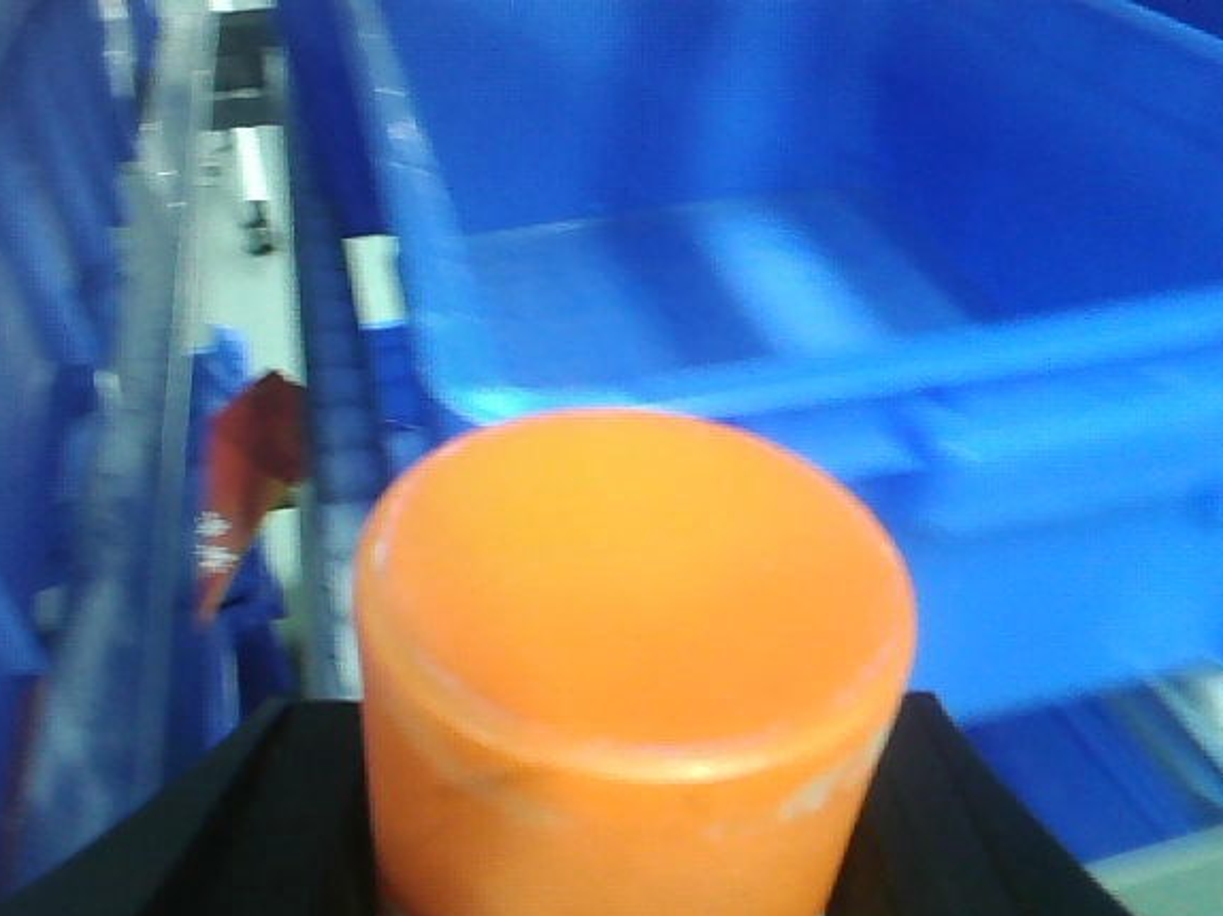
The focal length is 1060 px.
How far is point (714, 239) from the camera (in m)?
0.611
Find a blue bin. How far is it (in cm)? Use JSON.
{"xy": [821, 322], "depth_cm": 55.1}
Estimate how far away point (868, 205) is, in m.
0.628
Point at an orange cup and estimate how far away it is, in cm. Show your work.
Location: (629, 682)
Endpoints: (365, 715), (895, 715)
Size in pixels = 895 − 365 = 530 px
Actual size ≈ 4.1 cm
Depth = focal length × actual size ÷ size in pixels = 1060 × 4.1 ÷ 530 = 8.2 cm
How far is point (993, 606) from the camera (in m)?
0.291
